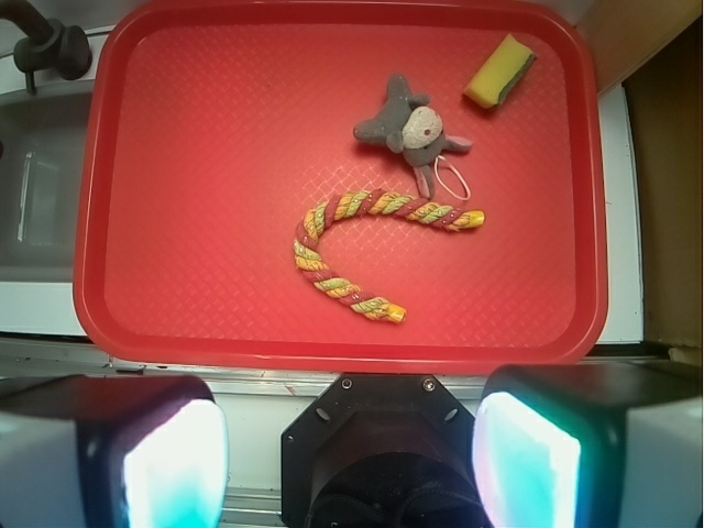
Prompt: 0.8 inches of clearance, enough for the sponge? (Y/N)
Response: N

Prompt: Tell me the distance between the camera and the sponge. I need it in inches. No need to be exact.
Response: 11

